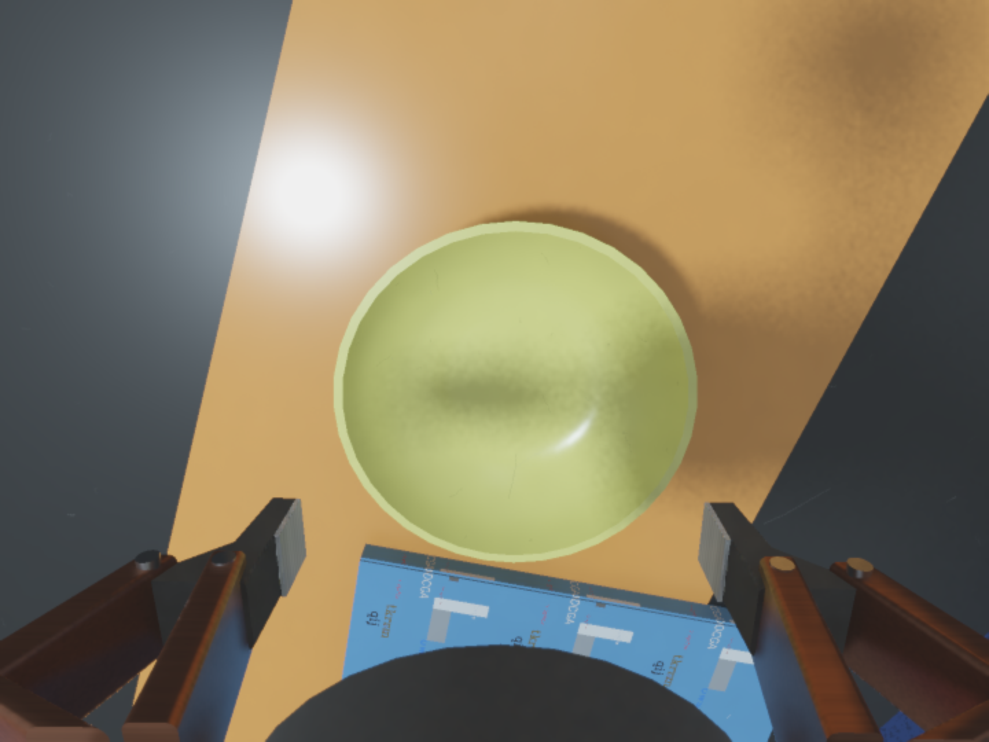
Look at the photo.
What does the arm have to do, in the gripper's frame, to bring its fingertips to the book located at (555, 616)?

Looks like 0.023 m right, 0.099 m down and 0.091 m forward.

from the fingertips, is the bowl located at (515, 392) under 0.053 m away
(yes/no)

No

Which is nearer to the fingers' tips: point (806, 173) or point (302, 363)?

That would be point (302, 363).

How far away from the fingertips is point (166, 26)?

Approximately 0.199 m.

